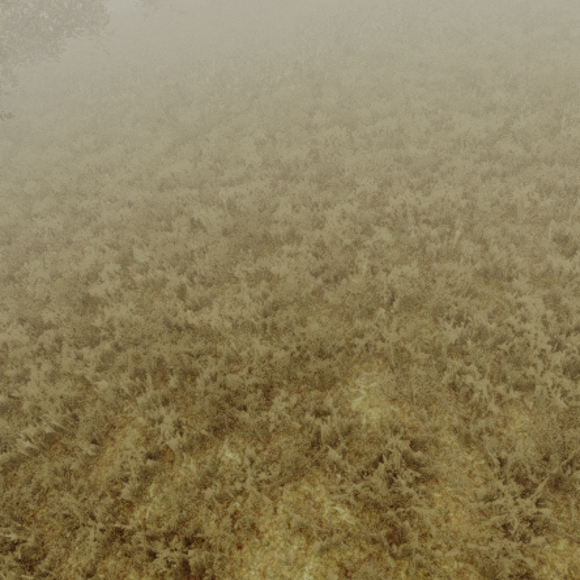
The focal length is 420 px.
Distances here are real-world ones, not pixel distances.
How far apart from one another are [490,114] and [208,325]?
7552mm

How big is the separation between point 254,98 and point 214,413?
1093 cm

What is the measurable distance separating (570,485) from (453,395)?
1275 millimetres

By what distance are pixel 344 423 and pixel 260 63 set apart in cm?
1390

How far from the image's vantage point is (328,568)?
3922 mm

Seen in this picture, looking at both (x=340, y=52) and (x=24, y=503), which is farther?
(x=340, y=52)

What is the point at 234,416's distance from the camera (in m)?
4.67

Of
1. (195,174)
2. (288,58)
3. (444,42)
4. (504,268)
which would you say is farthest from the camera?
(288,58)

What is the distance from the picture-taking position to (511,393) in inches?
174

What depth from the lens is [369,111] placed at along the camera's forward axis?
988cm

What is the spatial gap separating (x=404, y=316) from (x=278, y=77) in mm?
9682

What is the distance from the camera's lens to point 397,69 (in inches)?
456

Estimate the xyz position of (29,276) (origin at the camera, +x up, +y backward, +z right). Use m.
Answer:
(0.26, -7.17, -4.70)

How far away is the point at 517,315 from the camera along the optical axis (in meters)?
5.44

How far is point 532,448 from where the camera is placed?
4177 millimetres

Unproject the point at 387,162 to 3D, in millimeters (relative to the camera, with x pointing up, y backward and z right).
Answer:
(2558, -8394, 1905)

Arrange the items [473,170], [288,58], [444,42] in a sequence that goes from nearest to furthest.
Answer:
[473,170]
[444,42]
[288,58]

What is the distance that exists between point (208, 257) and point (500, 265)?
4351 millimetres

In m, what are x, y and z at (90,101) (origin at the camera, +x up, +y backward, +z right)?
(6.78, -14.19, -7.16)

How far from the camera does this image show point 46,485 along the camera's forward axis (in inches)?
181

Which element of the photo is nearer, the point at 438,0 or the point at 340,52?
the point at 340,52

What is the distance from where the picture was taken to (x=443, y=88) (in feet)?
35.1

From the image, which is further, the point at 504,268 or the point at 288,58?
the point at 288,58
